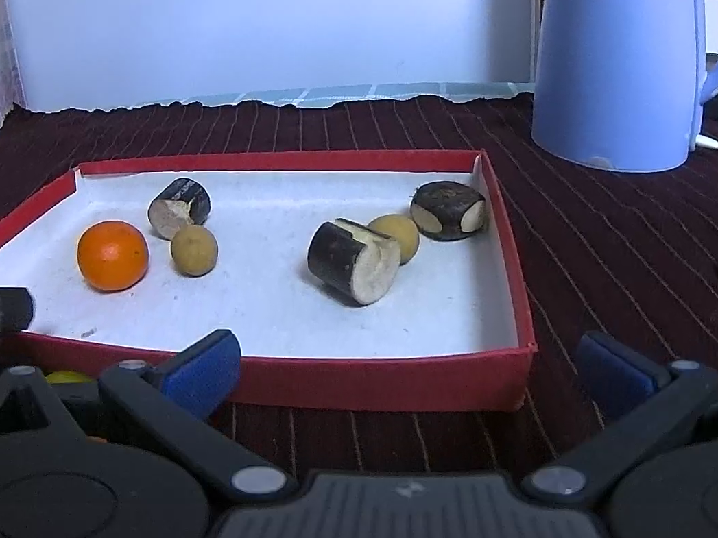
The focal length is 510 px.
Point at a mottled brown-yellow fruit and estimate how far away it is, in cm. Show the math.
Pixel: (401, 227)
Opposite edges: (383, 215), (415, 252)
Size in pixels = sqrt((415 - 383)**2 + (252 - 215)**2) = 49 px
Real size ~ 2.6 cm
Depth = focal length * real size / size in pixels = 510 * 2.6 / 49 = 27.1 cm
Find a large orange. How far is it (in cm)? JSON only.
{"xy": [112, 249], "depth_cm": 24.7}
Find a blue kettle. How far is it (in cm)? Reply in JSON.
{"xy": [623, 85], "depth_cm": 37.2}
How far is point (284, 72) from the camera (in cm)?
91.8
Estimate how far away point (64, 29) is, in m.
0.93
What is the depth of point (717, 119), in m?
0.49
